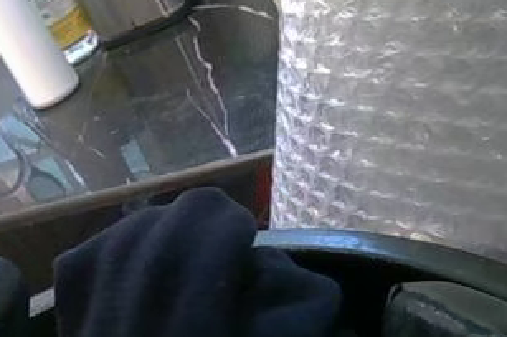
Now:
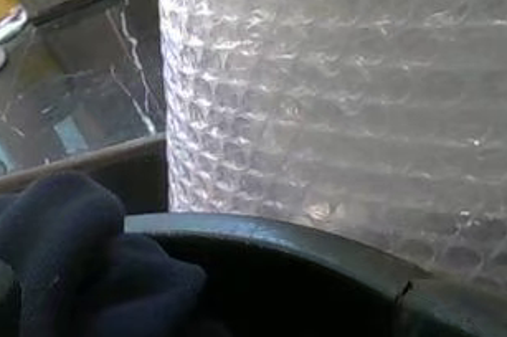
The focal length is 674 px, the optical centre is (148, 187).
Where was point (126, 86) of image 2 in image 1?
[203, 110]
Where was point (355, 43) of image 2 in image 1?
[492, 74]
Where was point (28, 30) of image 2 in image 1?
[100, 54]
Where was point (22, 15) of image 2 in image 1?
[93, 40]
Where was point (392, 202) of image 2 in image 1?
out of view
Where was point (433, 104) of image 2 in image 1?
out of view
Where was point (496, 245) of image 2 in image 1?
out of view
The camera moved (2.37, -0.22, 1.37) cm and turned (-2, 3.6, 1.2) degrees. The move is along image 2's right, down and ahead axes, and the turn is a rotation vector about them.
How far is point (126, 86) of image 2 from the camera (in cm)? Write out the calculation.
Match in image 1: (203, 110)
Lens distortion: small
Corrected for the turn = (203, 110) rotated by (2, -3.6, -1.2) degrees = (159, 86)
Disparity in x = 159 - 126 = 33 px
Pixels from centre = 159 - 148 = 11 px
Depth = (focal length * move right - pixels from centre * move ahead) / disparity = (674 * 2.37 - 11 * 1.37) / 33 = (1597.38 - 15.07) / 33 = 1582.31 / 33 = 47.9 cm
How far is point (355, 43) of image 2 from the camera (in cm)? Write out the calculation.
Match in image 1: (492, 74)
Lens distortion: small
Corrected for the turn = (492, 74) rotated by (2, -3.6, -1.2) degrees = (440, 47)
Disparity in x = 440 - 355 = 85 px
Pixels from centre = 440 - 148 = 292 px
Depth = (focal length * move right - pixels from centre * move ahead) / disparity = (674 * 2.37 - 292 * 1.37) / 85 = (1597.38 - 400.04) / 85 = 1197.34 / 85 = 14.1 cm
